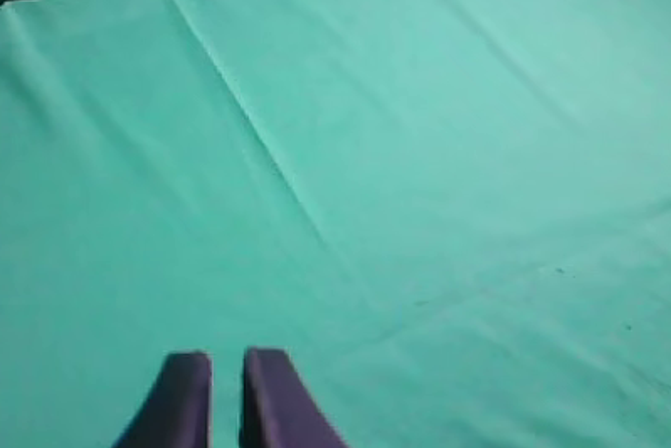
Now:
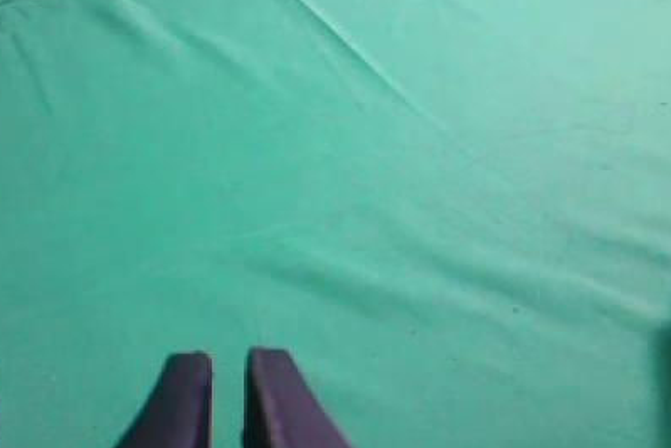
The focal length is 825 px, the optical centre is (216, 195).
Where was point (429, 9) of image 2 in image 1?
[352, 106]
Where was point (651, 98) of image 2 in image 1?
[552, 261]
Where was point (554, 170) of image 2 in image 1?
[458, 352]
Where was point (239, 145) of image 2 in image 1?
[155, 289]
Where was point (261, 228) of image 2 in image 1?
hidden
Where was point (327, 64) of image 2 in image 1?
[246, 177]
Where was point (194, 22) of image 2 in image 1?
[105, 94]
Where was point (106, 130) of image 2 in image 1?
[11, 253]
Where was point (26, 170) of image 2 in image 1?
out of view
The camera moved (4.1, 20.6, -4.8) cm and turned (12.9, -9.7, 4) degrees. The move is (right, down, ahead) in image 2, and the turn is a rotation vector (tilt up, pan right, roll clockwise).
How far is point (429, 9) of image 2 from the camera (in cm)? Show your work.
Same point in image 1: (352, 106)
Lens distortion: small
Corrected for the turn = (352, 106) rotated by (-12.9, 9.7, -4) degrees = (501, 278)
Parallax in y = 278 − 9 = 269 px
Pixels from centre = 278 − 195 = 83 px
Depth = (focal length × move down − pixels from centre × move ahead) / parallax = (825 × 20.6 − 83 × (-4.8)) / 269 = (16995 − (-398.4)) / 269 = 17393.4 / 269 = 64.7 cm
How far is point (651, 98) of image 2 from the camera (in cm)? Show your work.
Same point in image 1: (552, 261)
Lens distortion: small
Corrected for the turn = (552, 261) rotated by (-12.9, 9.7, -4) degrees = (761, 438)
Parallax in y = 438 − 98 = 340 px
Pixels from centre = 438 − 195 = 243 px
Depth = (focal length × move down − pixels from centre × move ahead) / parallax = (825 × 20.6 − 243 × (-4.8)) / 340 = (16995 − (-1166.4)) / 340 = 18161.4 / 340 = 53.4 cm
